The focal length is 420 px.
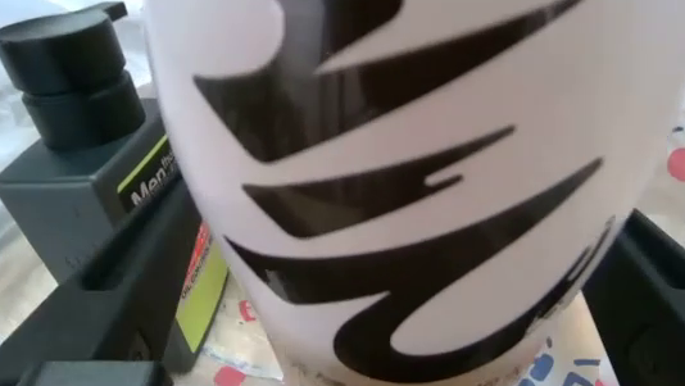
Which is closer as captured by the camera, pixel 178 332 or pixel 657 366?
pixel 657 366

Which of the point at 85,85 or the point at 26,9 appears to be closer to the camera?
the point at 85,85

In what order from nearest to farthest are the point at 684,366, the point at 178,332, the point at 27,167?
the point at 684,366 → the point at 27,167 → the point at 178,332

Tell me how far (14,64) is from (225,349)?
12.9 centimetres

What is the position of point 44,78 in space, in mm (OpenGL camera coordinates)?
(-85, 33, -119)

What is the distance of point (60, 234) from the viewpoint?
12.9 centimetres

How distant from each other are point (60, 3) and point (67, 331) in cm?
16.2

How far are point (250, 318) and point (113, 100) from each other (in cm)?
11.0

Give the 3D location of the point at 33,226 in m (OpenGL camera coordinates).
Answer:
(-0.094, -0.010, -0.128)

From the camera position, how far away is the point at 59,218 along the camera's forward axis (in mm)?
125

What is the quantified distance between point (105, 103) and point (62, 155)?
0.021 m

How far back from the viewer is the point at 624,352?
0.086 m

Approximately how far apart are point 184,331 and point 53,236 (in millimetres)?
65

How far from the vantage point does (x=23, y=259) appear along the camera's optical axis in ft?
0.561

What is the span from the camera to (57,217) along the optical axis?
0.125 meters

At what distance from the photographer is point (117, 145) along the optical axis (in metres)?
0.136

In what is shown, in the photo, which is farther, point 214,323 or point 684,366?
point 214,323

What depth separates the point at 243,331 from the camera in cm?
18.8

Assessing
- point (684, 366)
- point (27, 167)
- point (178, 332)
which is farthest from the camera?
point (178, 332)

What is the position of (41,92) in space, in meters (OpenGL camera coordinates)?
(-0.088, 0.029, -0.122)

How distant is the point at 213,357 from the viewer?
0.181 metres

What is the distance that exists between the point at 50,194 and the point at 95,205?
12 millimetres

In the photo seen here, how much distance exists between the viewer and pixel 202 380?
17.4 centimetres
